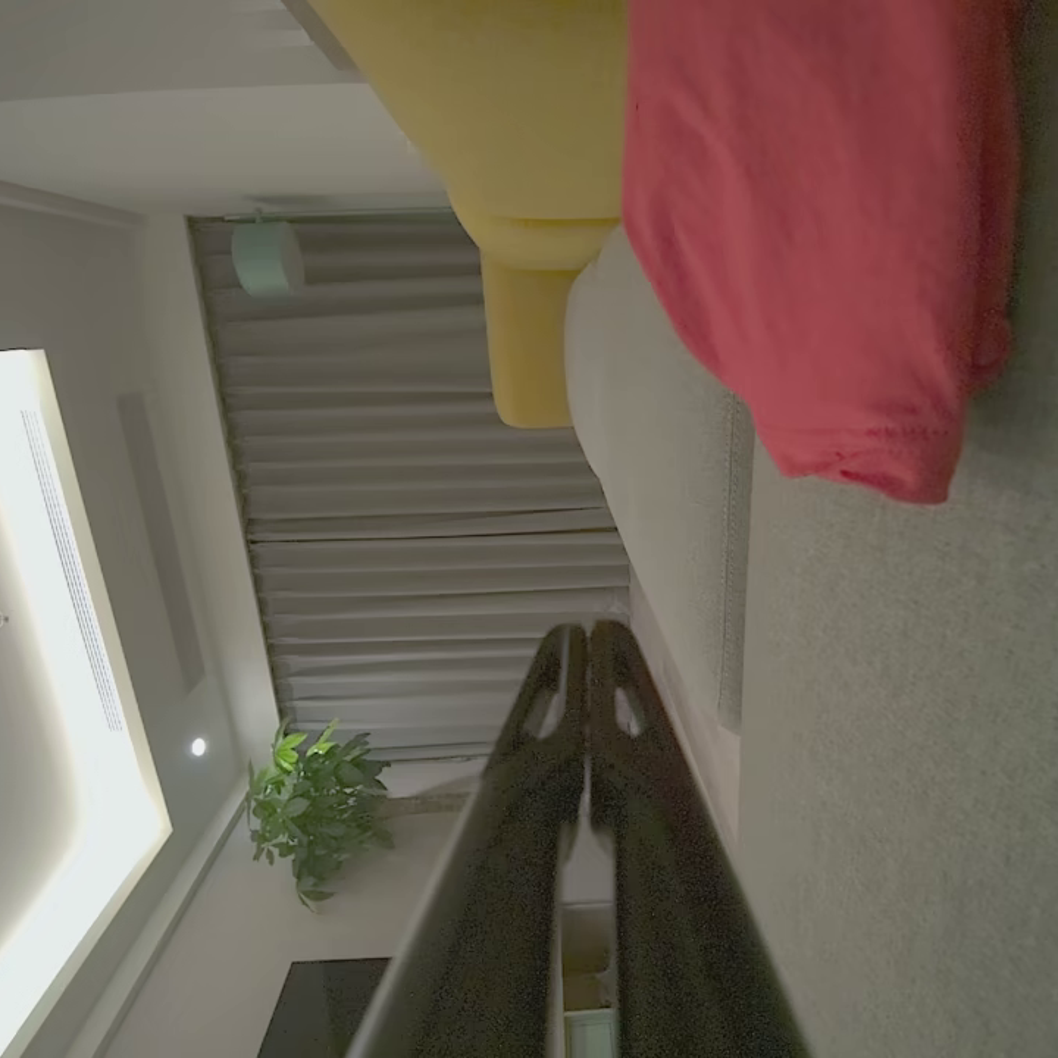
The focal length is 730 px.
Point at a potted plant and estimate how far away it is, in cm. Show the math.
Position in the image: (316, 800)
Opposite edges: (254, 852), (369, 758)
Size in the image = √((369 - 254)² + (852 - 758)²) = 149 px
True size ≈ 66.5 cm
Depth = focal length × true size / size in the image = 730 × 66.5 / 149 = 325.8 cm
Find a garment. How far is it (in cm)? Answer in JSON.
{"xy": [817, 221], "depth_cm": 17.8}
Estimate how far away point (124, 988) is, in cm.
279.3
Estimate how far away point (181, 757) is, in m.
3.54
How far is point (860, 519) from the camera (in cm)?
24.1
